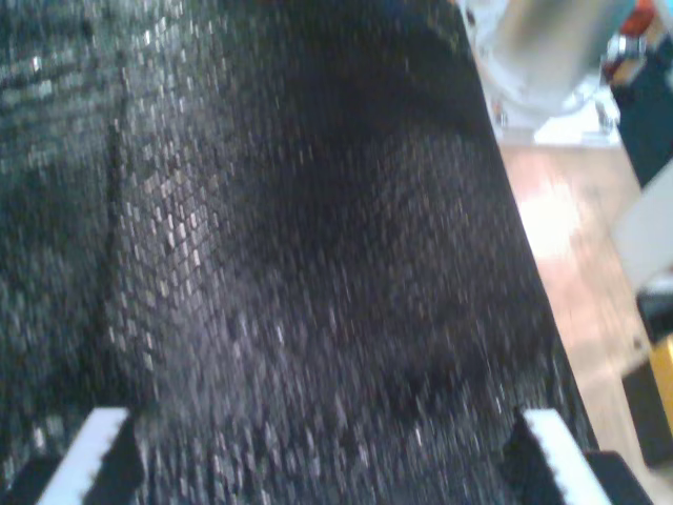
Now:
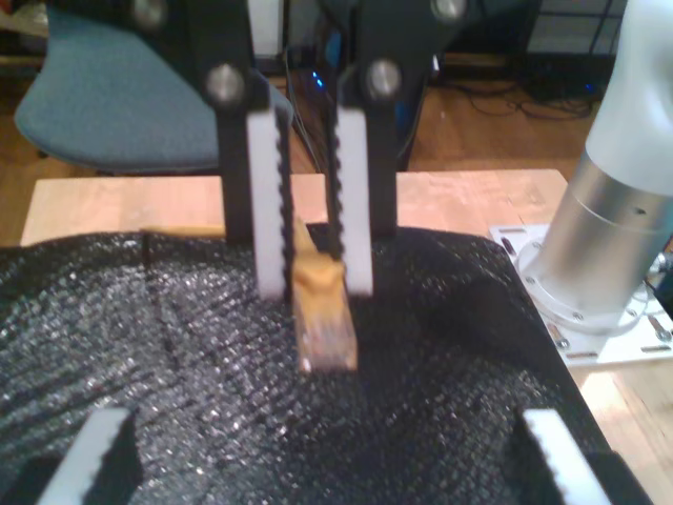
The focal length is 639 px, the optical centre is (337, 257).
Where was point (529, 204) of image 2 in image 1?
out of view
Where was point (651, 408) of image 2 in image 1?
[574, 188]
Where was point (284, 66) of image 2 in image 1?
out of view
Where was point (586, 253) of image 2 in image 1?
[543, 20]
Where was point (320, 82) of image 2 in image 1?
out of view
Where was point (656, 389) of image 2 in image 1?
[584, 172]
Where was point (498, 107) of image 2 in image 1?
out of view
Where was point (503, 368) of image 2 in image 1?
[428, 120]
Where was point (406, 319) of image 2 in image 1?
[338, 60]
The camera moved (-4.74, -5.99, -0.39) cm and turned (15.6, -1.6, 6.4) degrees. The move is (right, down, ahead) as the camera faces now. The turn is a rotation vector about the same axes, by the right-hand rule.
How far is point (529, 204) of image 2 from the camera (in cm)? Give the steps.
Same point in image 1: out of view, so can't triangulate
Depth ≈ 73.8 cm
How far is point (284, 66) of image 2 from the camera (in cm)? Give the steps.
Same point in image 1: out of view, so can't triangulate
Depth ≈ 205.4 cm
